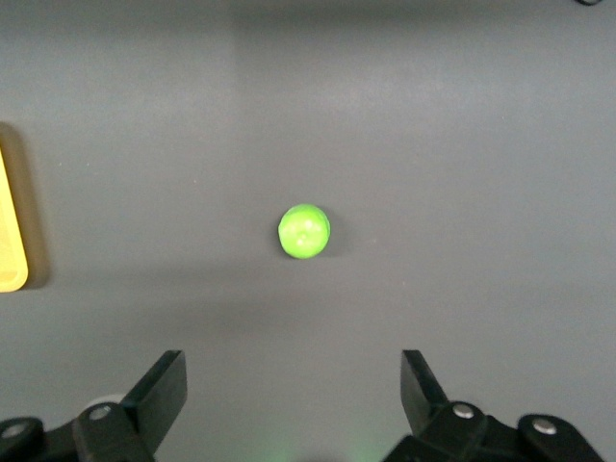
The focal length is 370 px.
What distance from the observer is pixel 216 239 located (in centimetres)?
58.3

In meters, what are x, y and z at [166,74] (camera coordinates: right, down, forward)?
(-0.208, -0.228, 0.533)

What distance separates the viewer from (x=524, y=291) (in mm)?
596

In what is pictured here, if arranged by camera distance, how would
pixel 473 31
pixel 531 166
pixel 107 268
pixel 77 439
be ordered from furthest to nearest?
pixel 107 268 → pixel 531 166 → pixel 473 31 → pixel 77 439

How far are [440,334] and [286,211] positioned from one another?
32.4cm

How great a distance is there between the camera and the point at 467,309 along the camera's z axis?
0.603 metres

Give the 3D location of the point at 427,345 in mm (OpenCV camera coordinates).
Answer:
(195, 187, 617)

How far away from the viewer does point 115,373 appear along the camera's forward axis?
2.081ft

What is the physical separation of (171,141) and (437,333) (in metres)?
0.518

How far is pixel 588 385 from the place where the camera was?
0.630m

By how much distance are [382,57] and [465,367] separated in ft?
1.678

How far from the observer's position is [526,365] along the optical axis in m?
0.622

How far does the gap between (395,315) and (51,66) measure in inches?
25.14

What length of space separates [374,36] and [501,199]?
12.06 inches

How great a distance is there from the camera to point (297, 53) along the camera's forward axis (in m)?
0.526

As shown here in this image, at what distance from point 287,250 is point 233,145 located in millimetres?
176

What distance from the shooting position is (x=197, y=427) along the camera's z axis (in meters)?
0.655

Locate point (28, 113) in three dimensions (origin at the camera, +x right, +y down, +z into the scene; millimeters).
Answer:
(-418, -177, 547)

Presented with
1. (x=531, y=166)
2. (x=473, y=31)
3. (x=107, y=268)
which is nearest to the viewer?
(x=473, y=31)

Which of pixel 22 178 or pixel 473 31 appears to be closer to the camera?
pixel 473 31

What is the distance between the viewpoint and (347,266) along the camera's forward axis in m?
0.591

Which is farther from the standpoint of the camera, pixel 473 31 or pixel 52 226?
pixel 52 226

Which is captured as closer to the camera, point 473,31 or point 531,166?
point 473,31
